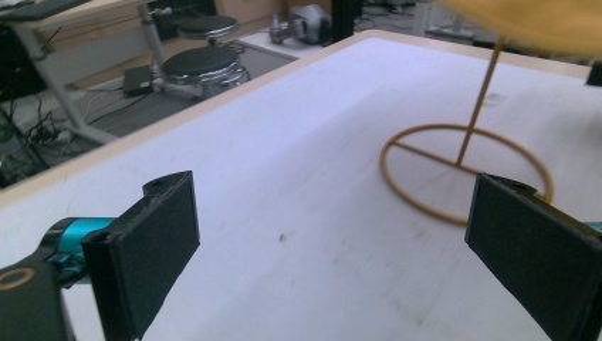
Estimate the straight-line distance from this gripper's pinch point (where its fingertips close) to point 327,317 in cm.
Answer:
13.4

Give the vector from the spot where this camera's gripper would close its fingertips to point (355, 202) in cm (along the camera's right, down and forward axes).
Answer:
(4.2, 2.2, 17.6)

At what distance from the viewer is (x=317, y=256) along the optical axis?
247mm

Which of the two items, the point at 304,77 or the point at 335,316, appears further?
the point at 304,77

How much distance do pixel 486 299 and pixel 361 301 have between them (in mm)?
86

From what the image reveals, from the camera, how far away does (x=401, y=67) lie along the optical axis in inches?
20.54

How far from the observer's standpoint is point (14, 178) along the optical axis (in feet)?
4.14

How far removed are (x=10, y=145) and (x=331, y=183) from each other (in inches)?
60.58

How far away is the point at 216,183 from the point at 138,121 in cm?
168.9

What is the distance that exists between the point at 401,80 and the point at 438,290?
0.35 metres

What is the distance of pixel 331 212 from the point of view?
28.3 cm

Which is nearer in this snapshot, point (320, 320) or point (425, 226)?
point (320, 320)

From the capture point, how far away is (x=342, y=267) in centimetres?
23.8

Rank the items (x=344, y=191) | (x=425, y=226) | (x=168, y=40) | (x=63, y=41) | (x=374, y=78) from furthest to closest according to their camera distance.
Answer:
(x=168, y=40), (x=63, y=41), (x=374, y=78), (x=344, y=191), (x=425, y=226)

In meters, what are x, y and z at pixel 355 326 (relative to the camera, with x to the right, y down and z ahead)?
(0.036, 0.103, 0.204)

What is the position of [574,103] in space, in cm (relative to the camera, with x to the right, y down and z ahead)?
(35.9, -8.9, 40.1)

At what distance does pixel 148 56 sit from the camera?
236.3 cm

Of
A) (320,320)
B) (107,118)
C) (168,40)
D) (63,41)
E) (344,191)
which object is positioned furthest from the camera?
(168,40)

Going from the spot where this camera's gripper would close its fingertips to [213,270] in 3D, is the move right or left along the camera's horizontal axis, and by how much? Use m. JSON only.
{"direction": "left", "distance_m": 0.079}

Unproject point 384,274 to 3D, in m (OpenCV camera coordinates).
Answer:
(0.062, 0.078, 0.231)

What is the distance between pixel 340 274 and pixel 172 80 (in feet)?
3.83

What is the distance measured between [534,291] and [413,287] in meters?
0.16

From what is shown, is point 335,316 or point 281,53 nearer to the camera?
point 335,316

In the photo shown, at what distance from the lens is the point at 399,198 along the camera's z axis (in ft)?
0.95

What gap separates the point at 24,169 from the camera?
1299 mm

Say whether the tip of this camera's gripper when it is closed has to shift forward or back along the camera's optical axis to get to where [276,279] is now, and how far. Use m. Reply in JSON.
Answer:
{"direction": "forward", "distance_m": 0.121}

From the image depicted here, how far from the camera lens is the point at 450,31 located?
8.401 feet
